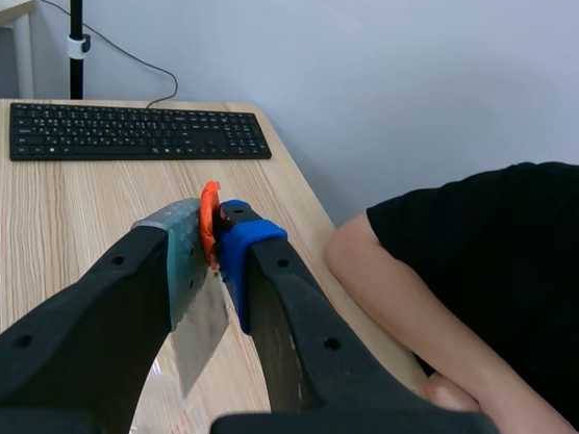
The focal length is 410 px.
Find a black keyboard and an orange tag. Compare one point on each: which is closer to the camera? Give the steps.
Black keyboard: pixel (45, 130), depth ≈ 60.4 cm
Orange tag: pixel (209, 195), depth ≈ 12.7 cm
Compare the depths: 12.7 < 60.4
Closer: orange tag
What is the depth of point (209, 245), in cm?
12.4
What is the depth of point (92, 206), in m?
0.558
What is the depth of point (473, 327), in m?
0.501
